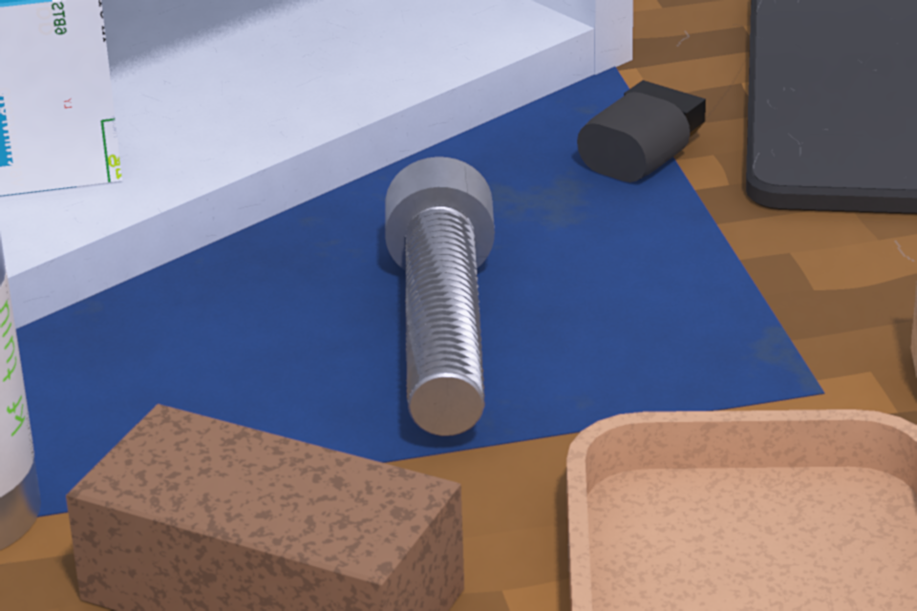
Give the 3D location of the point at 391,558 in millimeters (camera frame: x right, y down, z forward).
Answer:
(-15, 56, 527)

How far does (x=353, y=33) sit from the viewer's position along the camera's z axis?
2.579ft

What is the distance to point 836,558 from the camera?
570mm

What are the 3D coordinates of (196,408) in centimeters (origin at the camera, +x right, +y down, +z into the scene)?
(-7.0, 2.7, 63.5)

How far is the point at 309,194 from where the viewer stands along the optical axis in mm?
727

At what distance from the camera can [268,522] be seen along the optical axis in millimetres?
539

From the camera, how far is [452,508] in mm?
549

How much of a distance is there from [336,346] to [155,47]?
0.555 feet

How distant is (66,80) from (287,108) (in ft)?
0.272

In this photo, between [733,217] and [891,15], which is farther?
[891,15]

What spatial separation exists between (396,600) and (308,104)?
25.1 centimetres

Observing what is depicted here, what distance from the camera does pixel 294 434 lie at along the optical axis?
2.045 ft

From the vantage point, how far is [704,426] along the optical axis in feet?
1.951

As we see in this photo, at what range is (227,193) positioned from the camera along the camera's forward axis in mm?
704

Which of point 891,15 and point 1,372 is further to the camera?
point 891,15

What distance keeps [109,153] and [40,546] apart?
0.153m

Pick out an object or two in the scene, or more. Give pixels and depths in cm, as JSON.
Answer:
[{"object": "plug", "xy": [640, 131], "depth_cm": 72.3}, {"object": "bolt", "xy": [441, 286], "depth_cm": 63.6}]

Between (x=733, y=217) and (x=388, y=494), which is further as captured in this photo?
(x=733, y=217)
